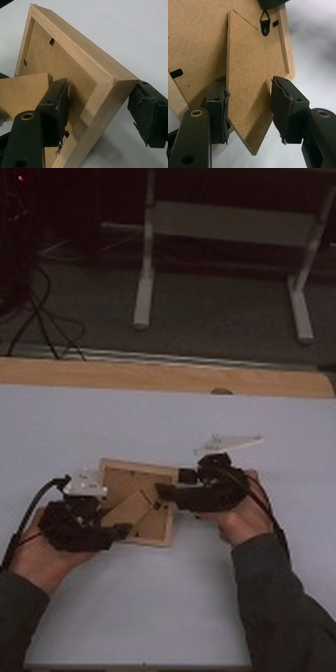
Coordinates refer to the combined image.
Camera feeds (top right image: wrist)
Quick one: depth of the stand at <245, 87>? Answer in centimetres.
8.4 cm
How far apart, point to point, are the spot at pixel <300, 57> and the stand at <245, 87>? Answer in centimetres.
14.8 cm
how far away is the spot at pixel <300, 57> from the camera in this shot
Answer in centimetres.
21.1 cm
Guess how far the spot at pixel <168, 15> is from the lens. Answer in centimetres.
9.2 cm
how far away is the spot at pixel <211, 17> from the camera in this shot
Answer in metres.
0.111 m
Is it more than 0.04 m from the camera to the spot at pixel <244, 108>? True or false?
True
